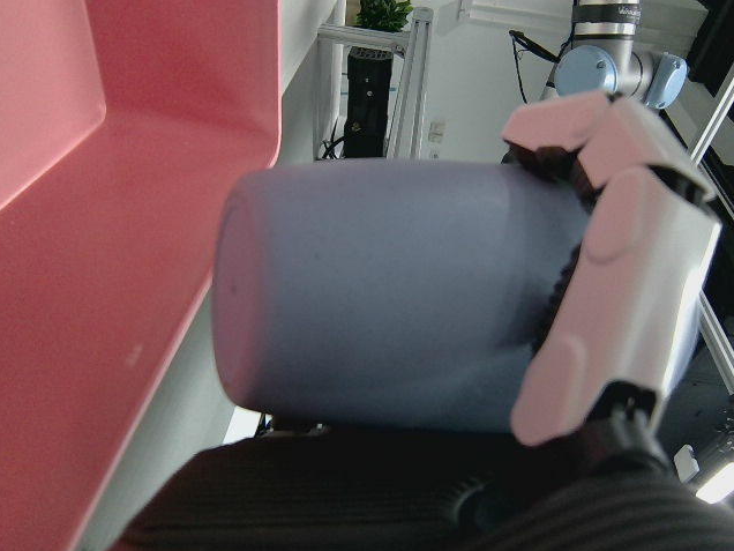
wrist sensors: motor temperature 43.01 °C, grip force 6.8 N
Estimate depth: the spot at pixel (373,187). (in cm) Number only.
10.7
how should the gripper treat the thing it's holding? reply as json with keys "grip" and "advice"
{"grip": "gentle but firm", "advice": "keep steady pressure around the sides, avoid squeezing too hard, and move it slowly so it doesn't slip or hit anything"}
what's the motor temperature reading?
43.01 °C
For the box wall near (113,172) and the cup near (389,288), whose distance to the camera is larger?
box wall
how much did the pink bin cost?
can't tell from a photo
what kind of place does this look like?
an indoor robotics lab or workshop
